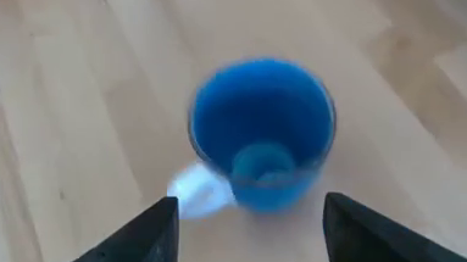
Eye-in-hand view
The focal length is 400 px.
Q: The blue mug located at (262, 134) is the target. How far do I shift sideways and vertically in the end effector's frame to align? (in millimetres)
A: 26 to the right, 43 down
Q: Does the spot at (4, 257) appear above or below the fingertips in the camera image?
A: below
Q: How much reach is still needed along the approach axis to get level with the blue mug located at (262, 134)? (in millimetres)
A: 195
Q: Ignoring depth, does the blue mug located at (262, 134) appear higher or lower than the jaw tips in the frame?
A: higher
